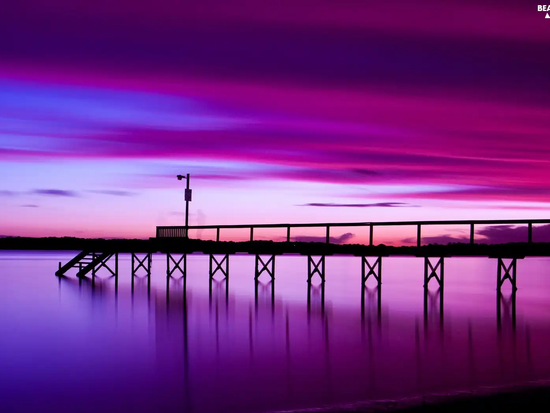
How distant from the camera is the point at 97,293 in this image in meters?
36.7

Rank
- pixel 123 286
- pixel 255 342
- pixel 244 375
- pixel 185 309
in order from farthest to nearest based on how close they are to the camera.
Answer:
pixel 123 286 → pixel 185 309 → pixel 255 342 → pixel 244 375

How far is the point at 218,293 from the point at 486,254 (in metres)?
15.5

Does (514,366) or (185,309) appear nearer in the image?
(514,366)

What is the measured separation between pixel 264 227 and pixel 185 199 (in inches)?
246

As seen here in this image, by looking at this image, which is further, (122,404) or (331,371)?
(331,371)

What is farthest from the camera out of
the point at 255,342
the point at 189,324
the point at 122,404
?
the point at 189,324

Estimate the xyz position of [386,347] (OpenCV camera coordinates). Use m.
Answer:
(3.02, 3.82, 18.00)

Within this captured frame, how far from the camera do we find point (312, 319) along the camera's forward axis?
24.2 metres

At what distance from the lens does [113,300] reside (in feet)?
106

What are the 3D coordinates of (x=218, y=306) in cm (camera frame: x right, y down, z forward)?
(-249, 441, 2920)

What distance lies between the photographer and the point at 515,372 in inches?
565

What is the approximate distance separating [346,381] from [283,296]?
21.3 metres

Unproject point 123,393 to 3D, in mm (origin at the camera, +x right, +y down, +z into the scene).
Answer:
(-2884, 3567, 12521)

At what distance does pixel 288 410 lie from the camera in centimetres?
983

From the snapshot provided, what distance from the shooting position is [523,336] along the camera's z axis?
66.0ft

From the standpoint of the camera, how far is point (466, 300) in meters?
34.3

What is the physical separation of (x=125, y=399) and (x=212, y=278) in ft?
143

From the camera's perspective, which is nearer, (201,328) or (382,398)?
(382,398)

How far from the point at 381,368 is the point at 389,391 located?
2.46m

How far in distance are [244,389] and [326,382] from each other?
67.0 inches

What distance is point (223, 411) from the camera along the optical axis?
11335 millimetres

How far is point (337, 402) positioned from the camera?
458 inches
